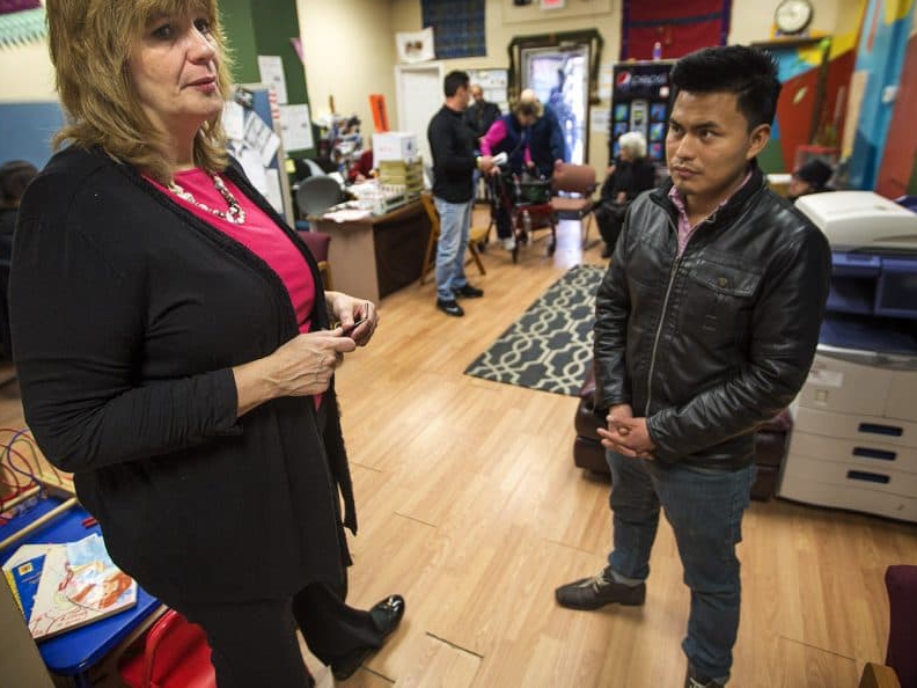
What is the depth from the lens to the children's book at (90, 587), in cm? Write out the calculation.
Opposite edges: (28, 622), (137, 585)
Physical span across the line of sight ≈ 29.8 cm
Apparent span = √((137 - 28)² + (622 - 585)²) = 115 px
Focal length ≈ 540 px
Depth = focal length × physical span / apparent span = 540 × 29.8 / 115 = 139.9 cm
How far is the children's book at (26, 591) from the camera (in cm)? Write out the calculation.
Opposite edges: (42, 553), (26, 621)
Physical span across the line of sight ≈ 18.5 cm
Apparent span = √((42 - 26)² + (621 - 553)²) = 70 px
Depth = focal length × physical span / apparent span = 540 × 18.5 / 70 = 142.7 cm
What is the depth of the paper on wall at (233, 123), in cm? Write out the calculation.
Opposite edges: (233, 100), (233, 141)
Physical span across the line of sight ≈ 30.2 cm
Apparent span = 141 - 100 = 41 px
Depth = focal length × physical span / apparent span = 540 × 30.2 / 41 = 397.8 cm
